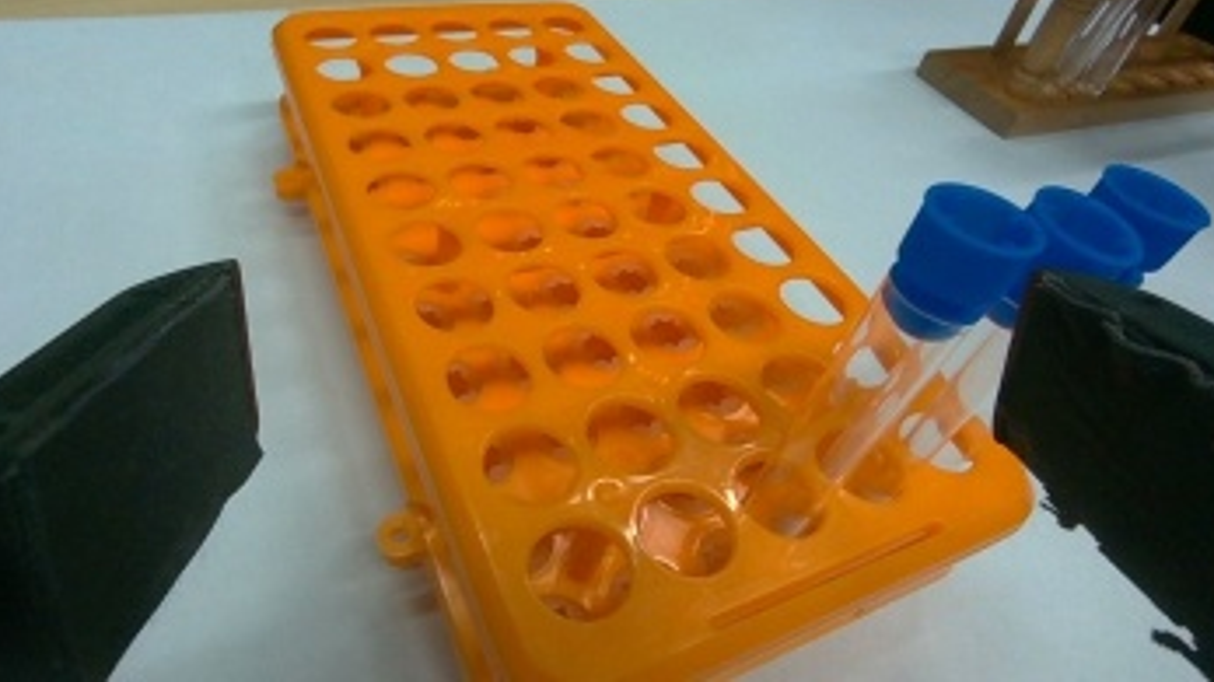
Rotating the image by a full turn, which half holds the blue cap near (x=970, y=239), left or right? right
For a person standing where the camera is and facing the same way, which hand, right or left, is farther from the wooden rack near (x=1184, y=78)? left
